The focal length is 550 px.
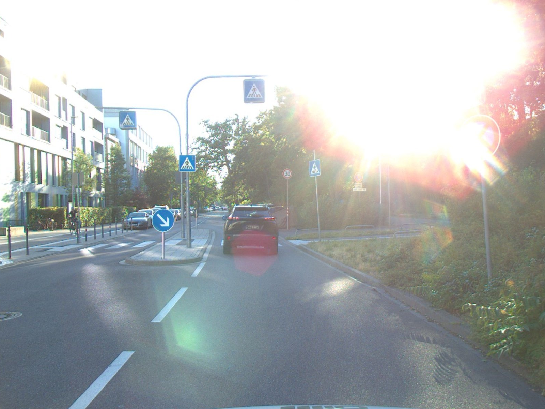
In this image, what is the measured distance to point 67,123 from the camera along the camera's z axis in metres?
59.9

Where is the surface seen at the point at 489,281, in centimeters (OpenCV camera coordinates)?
(302, 101, 754)

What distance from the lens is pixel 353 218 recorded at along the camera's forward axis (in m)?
34.4

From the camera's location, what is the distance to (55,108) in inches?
2199

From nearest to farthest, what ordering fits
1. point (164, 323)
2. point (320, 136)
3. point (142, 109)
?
point (164, 323), point (142, 109), point (320, 136)

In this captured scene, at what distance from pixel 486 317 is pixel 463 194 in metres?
8.12

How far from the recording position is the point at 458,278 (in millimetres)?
7876

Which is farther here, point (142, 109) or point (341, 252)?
point (142, 109)

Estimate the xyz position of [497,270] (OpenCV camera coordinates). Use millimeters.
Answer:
(3240, 907, 7813)

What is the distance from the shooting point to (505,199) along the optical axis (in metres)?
12.4

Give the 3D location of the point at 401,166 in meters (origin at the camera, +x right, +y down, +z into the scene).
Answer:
(14.01, -3.93, 59.40)

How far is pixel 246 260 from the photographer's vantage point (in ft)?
48.9

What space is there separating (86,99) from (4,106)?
33.2 m

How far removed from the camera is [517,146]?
3953 centimetres

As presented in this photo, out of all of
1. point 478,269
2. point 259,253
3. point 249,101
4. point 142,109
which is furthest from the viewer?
point 142,109

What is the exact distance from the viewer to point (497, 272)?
7742 millimetres

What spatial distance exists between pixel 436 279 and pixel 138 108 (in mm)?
22303

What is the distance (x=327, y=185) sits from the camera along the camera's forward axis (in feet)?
141

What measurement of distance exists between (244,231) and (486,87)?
87.4 feet

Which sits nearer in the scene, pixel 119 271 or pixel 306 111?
pixel 119 271

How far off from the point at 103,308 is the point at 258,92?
1392 centimetres

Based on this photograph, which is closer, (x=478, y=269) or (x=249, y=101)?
(x=478, y=269)

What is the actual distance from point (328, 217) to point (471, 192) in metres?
20.7
